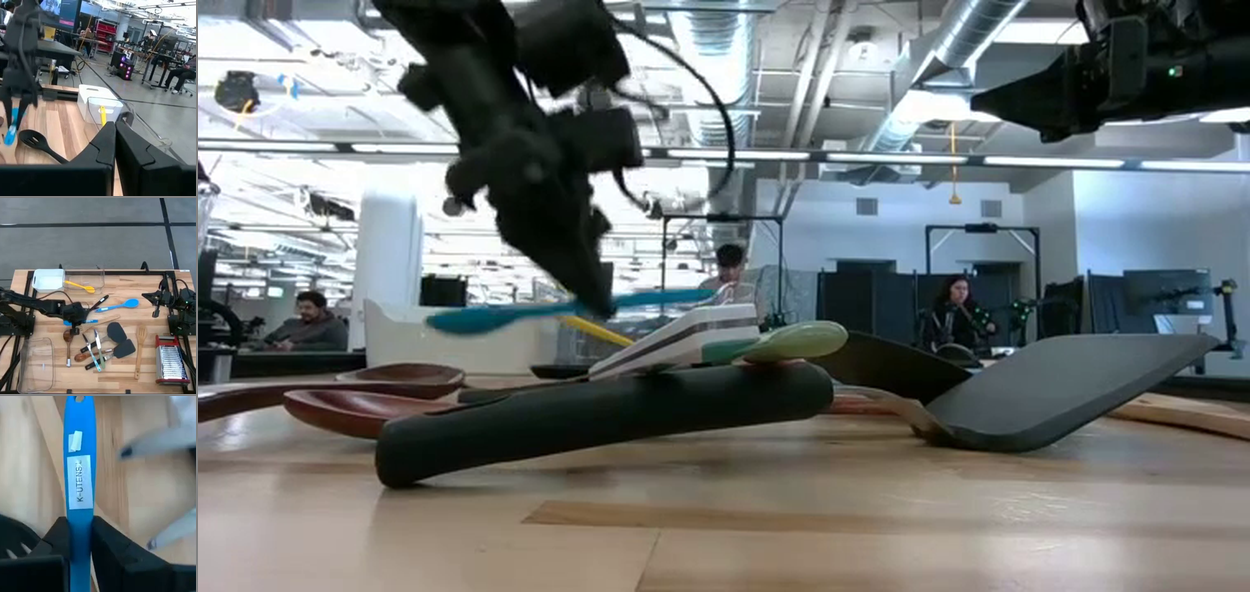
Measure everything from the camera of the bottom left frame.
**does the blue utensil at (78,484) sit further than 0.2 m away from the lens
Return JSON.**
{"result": false}

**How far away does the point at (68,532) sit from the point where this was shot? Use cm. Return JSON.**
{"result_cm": 8.4}

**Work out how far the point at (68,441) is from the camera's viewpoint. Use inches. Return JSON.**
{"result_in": 4.0}

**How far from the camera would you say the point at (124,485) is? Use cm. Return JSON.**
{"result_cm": 18.1}

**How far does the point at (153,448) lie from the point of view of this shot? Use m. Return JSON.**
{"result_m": 0.162}

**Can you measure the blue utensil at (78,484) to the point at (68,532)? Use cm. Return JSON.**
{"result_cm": 2.6}

